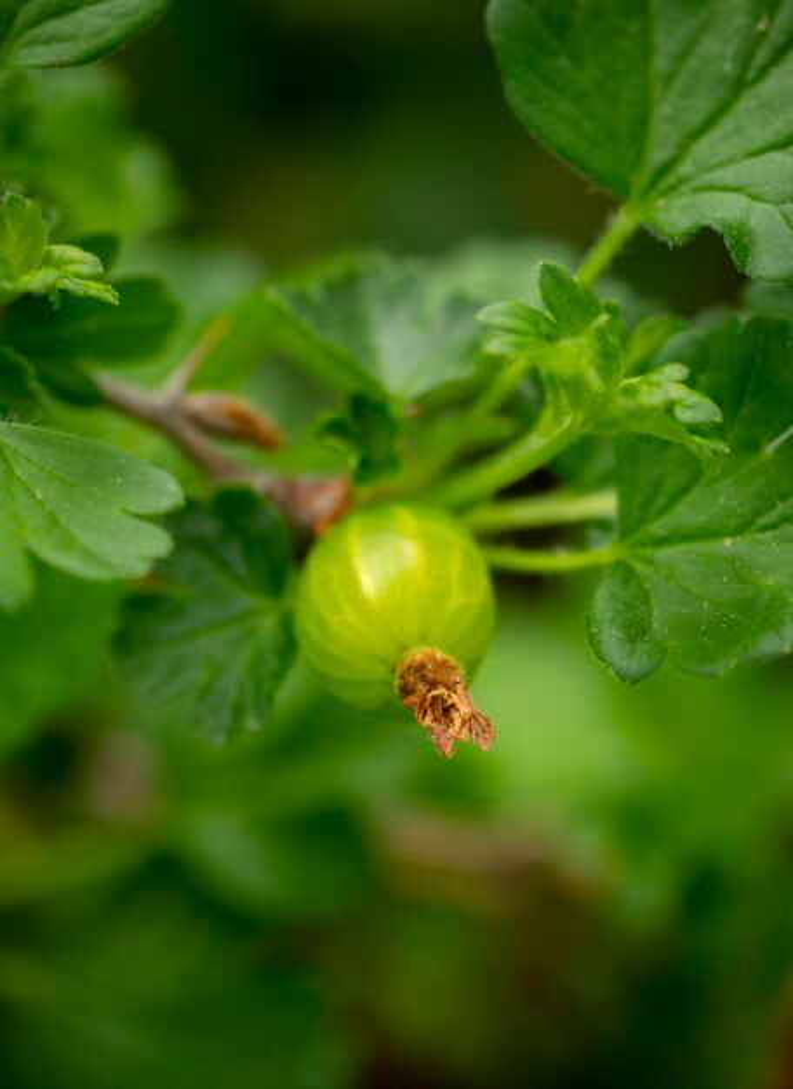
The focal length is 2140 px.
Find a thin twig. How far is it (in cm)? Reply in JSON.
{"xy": [221, 468], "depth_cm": 15.3}
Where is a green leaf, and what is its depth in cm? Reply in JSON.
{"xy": [216, 616], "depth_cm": 14.0}
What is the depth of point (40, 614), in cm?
17.1
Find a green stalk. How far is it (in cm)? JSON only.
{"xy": [541, 512], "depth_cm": 14.3}
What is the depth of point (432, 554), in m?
0.130
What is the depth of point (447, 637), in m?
0.127
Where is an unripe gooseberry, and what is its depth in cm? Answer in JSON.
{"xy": [400, 616], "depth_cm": 12.8}
